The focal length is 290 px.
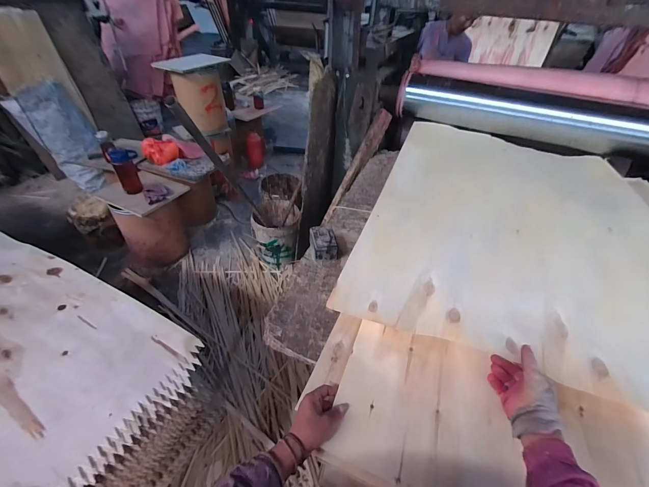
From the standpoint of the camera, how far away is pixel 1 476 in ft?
1.805

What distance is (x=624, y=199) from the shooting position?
961mm

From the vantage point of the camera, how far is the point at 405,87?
141.6cm

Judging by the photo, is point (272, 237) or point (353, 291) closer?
point (353, 291)

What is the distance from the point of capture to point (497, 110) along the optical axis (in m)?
1.345

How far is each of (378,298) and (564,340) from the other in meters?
0.367

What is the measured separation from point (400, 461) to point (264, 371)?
1.072 m

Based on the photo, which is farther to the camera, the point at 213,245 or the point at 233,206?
the point at 233,206

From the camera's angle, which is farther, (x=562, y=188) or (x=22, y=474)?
(x=562, y=188)

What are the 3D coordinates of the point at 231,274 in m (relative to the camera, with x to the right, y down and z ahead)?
(-0.616, 0.207, 1.912)

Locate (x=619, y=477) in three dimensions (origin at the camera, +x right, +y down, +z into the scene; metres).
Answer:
(0.448, 0.355, 0.441)

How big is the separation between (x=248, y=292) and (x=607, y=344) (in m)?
1.611

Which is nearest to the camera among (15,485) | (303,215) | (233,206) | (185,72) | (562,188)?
(15,485)

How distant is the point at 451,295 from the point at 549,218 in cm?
49.1

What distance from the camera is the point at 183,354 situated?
798 mm

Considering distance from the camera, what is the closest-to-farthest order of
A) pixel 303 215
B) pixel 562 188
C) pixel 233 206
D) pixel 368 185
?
pixel 562 188, pixel 368 185, pixel 303 215, pixel 233 206

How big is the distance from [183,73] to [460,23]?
79.95 inches

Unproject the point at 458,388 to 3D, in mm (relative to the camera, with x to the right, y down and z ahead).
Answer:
(252, 273, 546)

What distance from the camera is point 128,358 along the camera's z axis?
764 millimetres

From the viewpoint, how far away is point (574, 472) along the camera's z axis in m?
0.371

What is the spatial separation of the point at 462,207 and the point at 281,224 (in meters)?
1.285

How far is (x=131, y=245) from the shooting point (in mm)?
1809

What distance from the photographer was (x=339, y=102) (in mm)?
1408
